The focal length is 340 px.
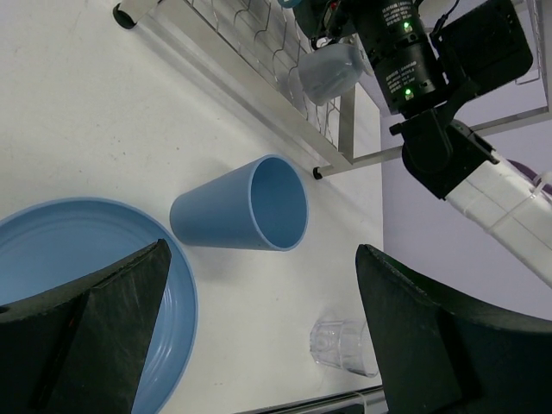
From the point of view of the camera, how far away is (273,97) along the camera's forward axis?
42.8 cm

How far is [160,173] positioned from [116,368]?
28.2 cm

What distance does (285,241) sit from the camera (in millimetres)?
320

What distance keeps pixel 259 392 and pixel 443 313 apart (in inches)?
16.30

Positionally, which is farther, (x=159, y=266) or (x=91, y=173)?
(x=91, y=173)

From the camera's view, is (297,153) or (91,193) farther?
(297,153)

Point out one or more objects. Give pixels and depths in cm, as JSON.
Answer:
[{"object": "blue tumbler", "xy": [246, 216], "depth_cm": 27.6}, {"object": "blue plate", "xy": [69, 246], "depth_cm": 27.3}]

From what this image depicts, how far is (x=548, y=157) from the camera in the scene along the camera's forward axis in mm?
710

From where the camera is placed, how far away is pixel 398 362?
98 mm

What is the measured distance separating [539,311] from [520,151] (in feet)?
1.133

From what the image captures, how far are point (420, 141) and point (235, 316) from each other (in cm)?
28.6

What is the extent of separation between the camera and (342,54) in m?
0.483

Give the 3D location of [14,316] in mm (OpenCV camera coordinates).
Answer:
(-55, 23, 71)

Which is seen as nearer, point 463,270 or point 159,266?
point 159,266

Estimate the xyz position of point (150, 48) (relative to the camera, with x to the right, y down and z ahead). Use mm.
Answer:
(-138, -178, 371)

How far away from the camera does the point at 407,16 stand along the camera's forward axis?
311 millimetres

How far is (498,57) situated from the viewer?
0.908 feet

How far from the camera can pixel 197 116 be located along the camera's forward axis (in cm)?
41.2
